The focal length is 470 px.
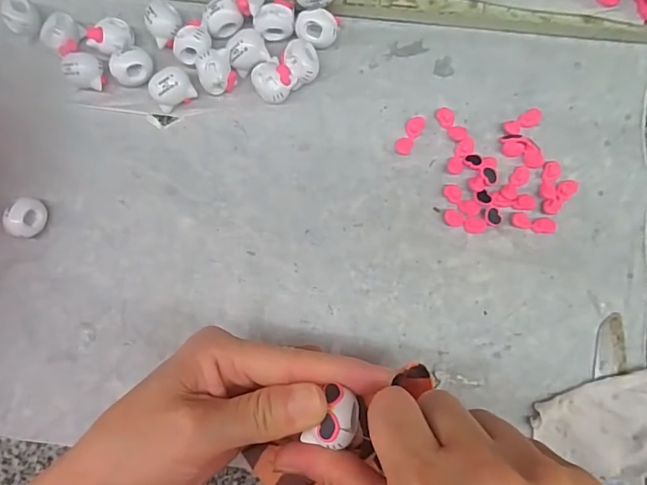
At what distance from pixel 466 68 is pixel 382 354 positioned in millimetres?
181

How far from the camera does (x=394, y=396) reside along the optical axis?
18.2cm

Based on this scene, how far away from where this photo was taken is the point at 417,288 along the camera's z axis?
284 mm

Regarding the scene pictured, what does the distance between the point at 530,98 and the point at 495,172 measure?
2.12 inches

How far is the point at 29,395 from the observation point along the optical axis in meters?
0.28

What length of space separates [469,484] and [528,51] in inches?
10.35

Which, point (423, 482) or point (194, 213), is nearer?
point (423, 482)

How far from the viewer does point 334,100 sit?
299mm

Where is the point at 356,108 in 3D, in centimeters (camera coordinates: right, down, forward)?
(2.0, -8.1, 29.9)

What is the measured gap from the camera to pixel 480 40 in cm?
30.9

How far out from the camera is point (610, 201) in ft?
0.95

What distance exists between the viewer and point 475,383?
10.69 inches

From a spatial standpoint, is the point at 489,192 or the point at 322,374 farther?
the point at 489,192

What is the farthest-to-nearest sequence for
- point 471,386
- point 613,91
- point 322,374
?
point 613,91 > point 471,386 > point 322,374

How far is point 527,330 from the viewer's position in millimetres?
277

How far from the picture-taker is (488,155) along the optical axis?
0.29 meters

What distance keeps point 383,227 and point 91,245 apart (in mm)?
183

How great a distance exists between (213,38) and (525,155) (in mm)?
204

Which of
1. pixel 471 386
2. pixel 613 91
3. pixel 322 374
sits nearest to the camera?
pixel 322 374

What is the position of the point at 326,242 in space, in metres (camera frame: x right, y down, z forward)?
(0.001, 0.001, 0.287)

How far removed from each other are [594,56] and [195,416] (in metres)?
0.31

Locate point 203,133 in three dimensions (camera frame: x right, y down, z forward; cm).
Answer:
(-7.6, -6.8, 30.1)

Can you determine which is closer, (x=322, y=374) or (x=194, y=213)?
(x=322, y=374)
